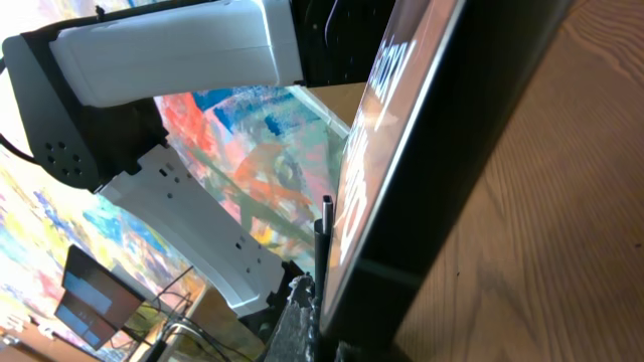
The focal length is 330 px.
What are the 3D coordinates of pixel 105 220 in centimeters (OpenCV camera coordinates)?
(-94.7, 18.3, 143.4)

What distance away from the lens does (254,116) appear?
0.924 m

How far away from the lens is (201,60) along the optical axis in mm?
207

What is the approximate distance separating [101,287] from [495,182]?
5.143 ft

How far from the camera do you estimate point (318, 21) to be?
17.7cm

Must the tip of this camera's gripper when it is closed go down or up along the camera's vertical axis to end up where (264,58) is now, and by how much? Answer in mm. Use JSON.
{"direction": "up", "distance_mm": 107}

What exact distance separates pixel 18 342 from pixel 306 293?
11.402 ft

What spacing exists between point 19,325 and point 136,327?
128.5 cm

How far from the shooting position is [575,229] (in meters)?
0.309

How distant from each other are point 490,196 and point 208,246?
1.176 feet

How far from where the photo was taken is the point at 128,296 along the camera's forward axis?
1358 millimetres

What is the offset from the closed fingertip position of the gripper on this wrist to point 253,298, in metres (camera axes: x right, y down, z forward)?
(-0.069, 0.091, 0.249)

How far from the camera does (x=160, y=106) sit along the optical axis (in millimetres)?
988

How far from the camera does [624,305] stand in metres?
0.241

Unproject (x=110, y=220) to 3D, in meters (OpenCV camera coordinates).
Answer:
(-0.918, 0.182, 1.424)

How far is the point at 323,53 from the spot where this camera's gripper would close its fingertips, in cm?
13.8

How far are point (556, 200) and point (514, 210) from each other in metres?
0.046

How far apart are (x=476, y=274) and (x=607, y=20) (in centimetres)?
44.6

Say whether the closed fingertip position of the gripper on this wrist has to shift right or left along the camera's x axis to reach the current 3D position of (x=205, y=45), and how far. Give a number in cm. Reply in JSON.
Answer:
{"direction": "left", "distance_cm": 7.0}

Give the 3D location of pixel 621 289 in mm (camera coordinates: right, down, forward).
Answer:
(233, 85, 250)

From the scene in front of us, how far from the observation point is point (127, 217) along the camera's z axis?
4.525ft

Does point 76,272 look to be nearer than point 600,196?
No

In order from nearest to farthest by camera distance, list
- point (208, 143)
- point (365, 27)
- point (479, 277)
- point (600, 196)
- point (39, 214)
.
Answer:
1. point (365, 27)
2. point (600, 196)
3. point (479, 277)
4. point (208, 143)
5. point (39, 214)

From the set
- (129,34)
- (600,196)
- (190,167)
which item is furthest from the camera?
(190,167)

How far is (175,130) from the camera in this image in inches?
40.41

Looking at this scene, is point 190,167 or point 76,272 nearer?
point 190,167

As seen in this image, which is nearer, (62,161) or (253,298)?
(62,161)
